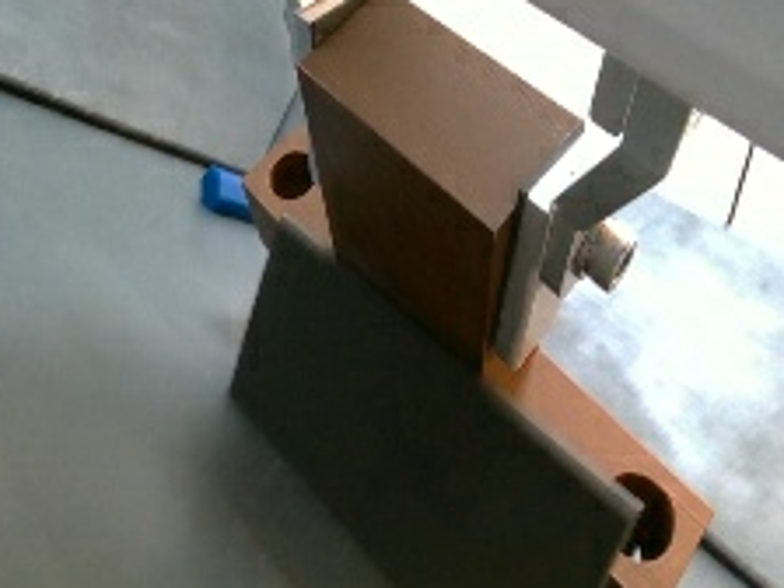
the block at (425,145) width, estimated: 0.057 metres
